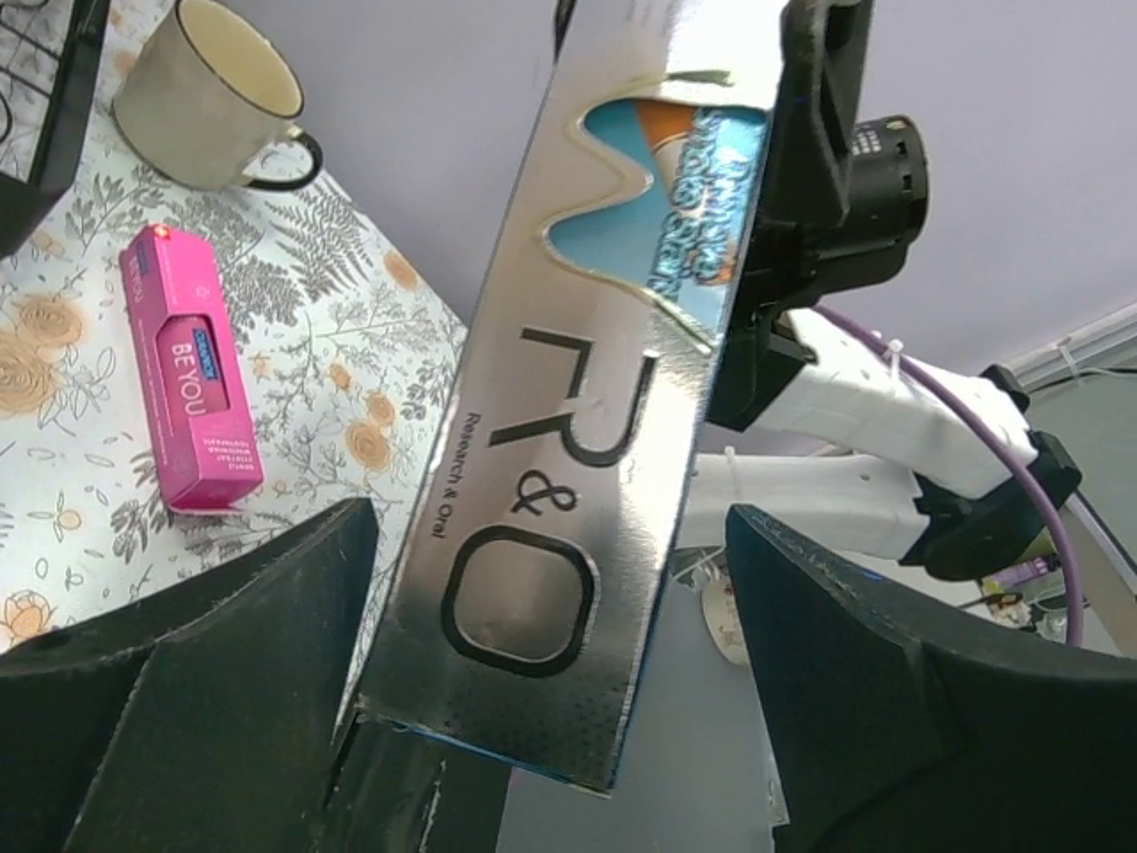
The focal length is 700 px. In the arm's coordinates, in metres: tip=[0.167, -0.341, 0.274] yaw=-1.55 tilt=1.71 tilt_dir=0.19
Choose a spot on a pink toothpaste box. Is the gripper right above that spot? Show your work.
Pink toothpaste box: at (199, 416)
Going straight down, the gripper lands at: (18, 831)
Gap right in the image ≈ -0.035 m, after correcting for the viewing angle (in raw pixels, the point is right of the landing spot)
Gap up in the image ≈ 0.177 m
Image right, in the arm's axes = (cos(yaw), sin(yaw)) = (cos(-1.55), sin(-1.55)) = (0.021, -1.000)
Image up, in the arm's axes = (-sin(yaw), cos(yaw)) = (1.000, 0.021)
Move = gap right * image right + gap up * image up = -0.035 * (0.021, -1.000) + 0.177 * (1.000, 0.021) = (0.176, 0.039) m
New position = tip + move = (0.167, -0.341) + (0.176, 0.039) = (0.343, -0.302) m
Length of the move = sqrt(0.176^2 + 0.039^2) = 0.180 m
Lined up (within 0.02 m)? 0.180 >= 0.02, so no
